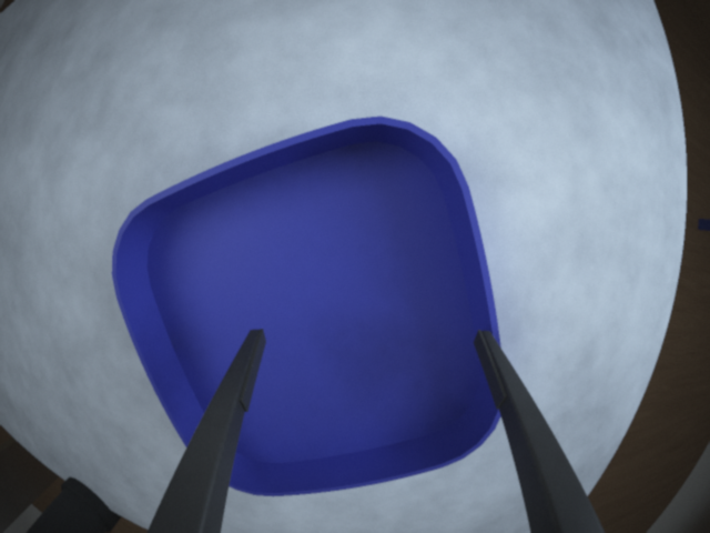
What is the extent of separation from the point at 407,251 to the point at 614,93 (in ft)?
0.664

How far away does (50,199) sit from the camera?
155mm

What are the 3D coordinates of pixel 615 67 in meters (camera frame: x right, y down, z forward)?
(0.200, -0.153, 0.137)

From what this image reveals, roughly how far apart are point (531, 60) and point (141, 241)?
264mm

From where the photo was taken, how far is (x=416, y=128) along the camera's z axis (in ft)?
0.390

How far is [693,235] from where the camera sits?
1.033 metres

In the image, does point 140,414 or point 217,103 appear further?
point 140,414

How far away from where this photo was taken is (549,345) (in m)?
0.166

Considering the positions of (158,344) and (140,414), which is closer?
(158,344)

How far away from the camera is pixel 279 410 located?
6.70 inches

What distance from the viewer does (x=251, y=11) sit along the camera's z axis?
13.8 cm

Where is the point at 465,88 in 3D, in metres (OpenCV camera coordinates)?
(0.063, -0.101, 0.145)

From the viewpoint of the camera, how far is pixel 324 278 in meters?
0.158

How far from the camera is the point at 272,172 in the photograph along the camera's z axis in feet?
0.494

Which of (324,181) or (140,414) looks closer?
(324,181)

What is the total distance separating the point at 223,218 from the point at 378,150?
9.0 cm

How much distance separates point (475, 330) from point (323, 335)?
0.277 ft

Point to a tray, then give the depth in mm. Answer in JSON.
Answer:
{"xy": [328, 301], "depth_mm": 160}
